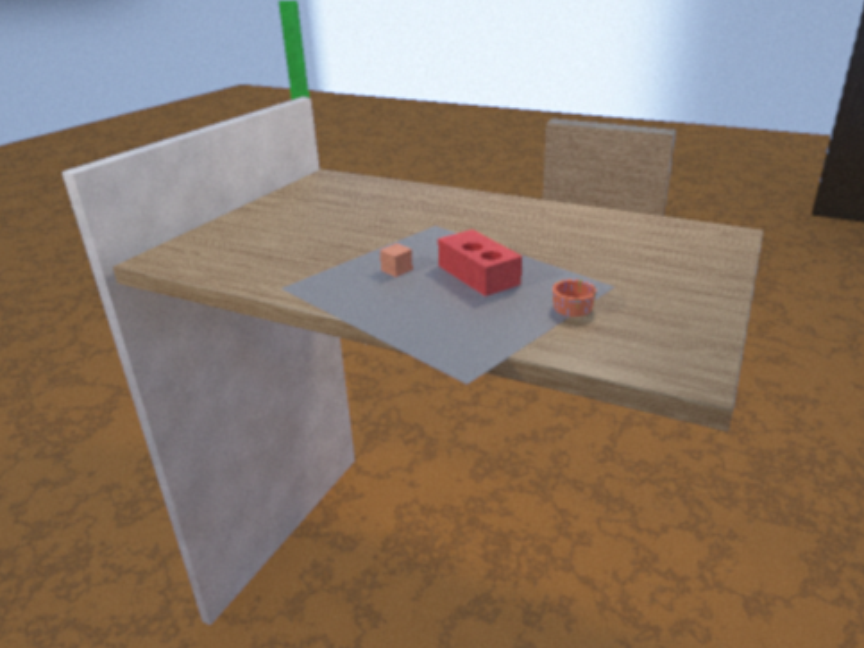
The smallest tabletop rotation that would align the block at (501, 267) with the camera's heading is 30 degrees.
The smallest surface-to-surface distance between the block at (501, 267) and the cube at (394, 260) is 3.8cm.
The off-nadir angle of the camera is 60 degrees.
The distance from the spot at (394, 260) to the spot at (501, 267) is 15.2cm.
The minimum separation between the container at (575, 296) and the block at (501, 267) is 6.2cm.
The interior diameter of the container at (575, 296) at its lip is 4.6cm.
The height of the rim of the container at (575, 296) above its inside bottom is 2.4cm.
